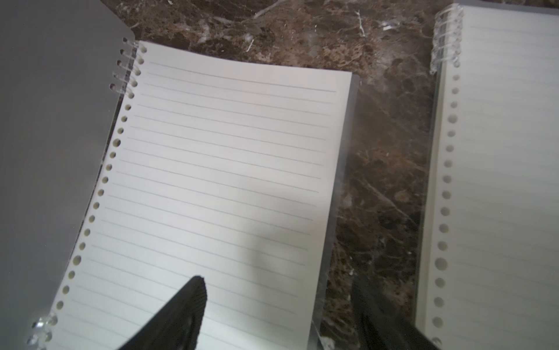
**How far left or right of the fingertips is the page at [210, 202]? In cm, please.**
5 centimeters left.

